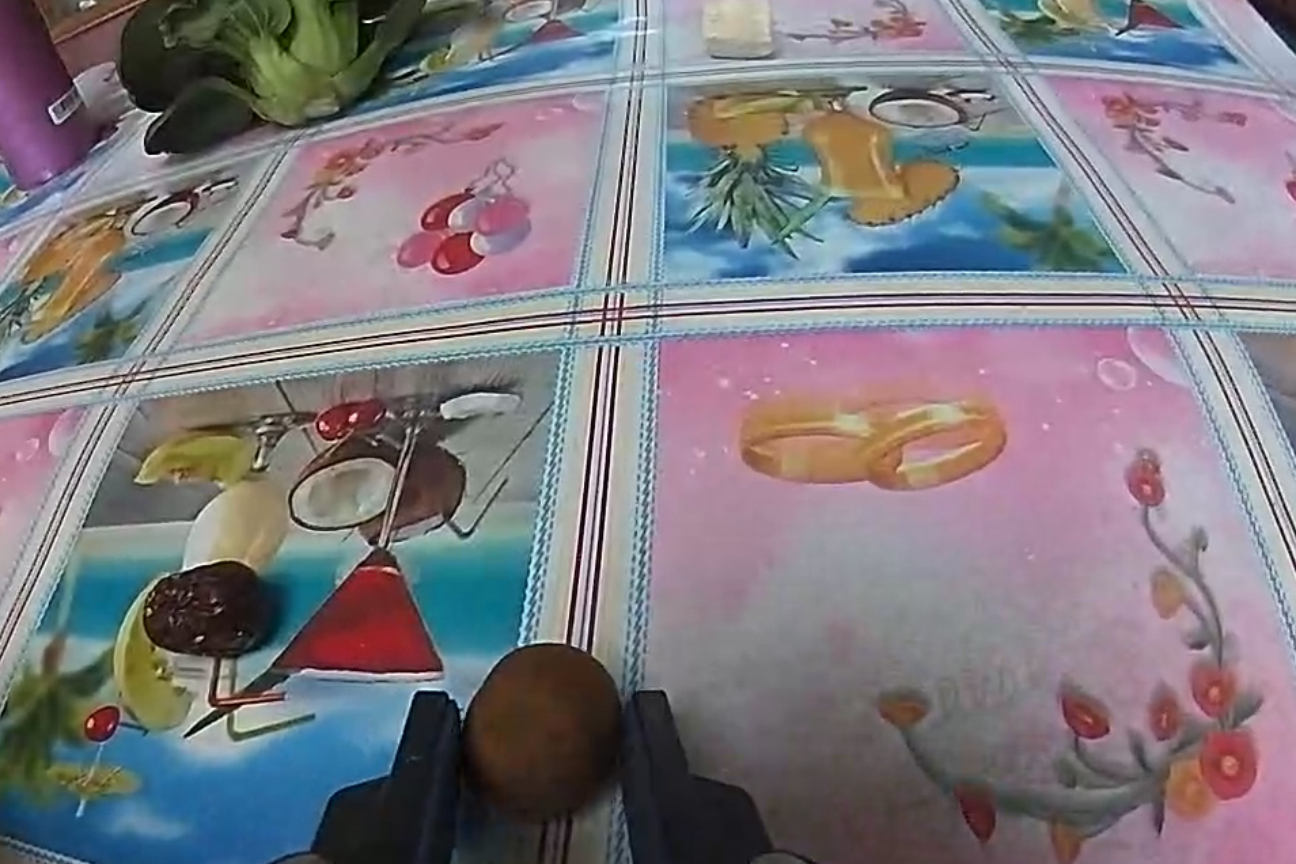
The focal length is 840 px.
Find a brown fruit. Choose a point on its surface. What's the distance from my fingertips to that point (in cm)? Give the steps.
Where the fingertips would meet: pixel (546, 729), depth ~ 12.9 cm
Brown fruit: pixel (545, 717), depth ~ 11.2 cm
Forward = object depth - fingertip depth = 11.2 - 12.9 = -1.7 cm
Right of the fingertips ~ 0.0 cm
Down from the fingertips ~ -0.7 cm
Distance = sqrt(forward**2 + right**2 + down**2) = sqrt((-1.7)**2 + 0.0**2 + (-0.7)**2) = 1.8 cm
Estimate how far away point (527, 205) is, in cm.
23.8
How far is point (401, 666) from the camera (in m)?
0.15
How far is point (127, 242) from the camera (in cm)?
30.4
